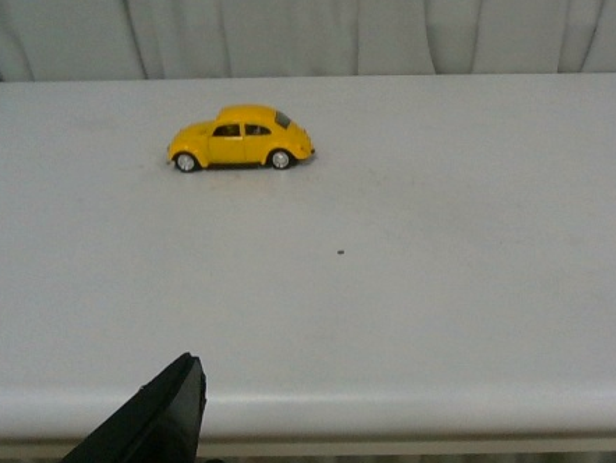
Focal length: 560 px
distant one of the spot at pixel (193, 39), the spot at pixel (258, 417): spot at pixel (193, 39)
depth separation the spot at pixel (392, 360) to the spot at pixel (227, 32) (cm): 33.1
the spot at pixel (220, 322) depth (from camera) (cm): 35.6
the spot at pixel (420, 331)-the spot at pixel (239, 64) closer to camera: spot at pixel (420, 331)
3D distance between the spot at pixel (193, 39) and the spot at pixel (420, 331) (cm): 48.0
estimated 3D distance, the spot at pixel (258, 417) to the spot at pixel (220, 322) (cm): 7.8
distance between the spot at pixel (227, 32) and the spot at pixel (239, 64) (cm): 3.9
